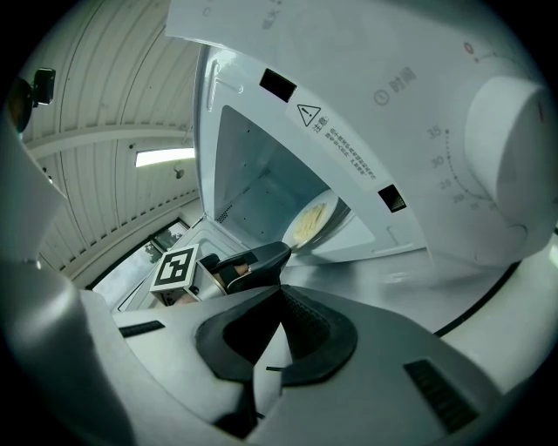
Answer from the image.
the plate at x=315, y=220 → the spot at x=368, y=207 length ... 13.8 cm
the plate at x=315, y=220 camera depth ... 22.8 cm
the spot at x=381, y=152 camera distance ... 5.9 cm
the spot at x=362, y=155 depth from viewpoint ... 6.6 cm
sensor-to-spot at x=328, y=135 distance ... 6.7 cm
real distance the spot at x=216, y=142 to the spot at x=218, y=239 ... 24.9 cm
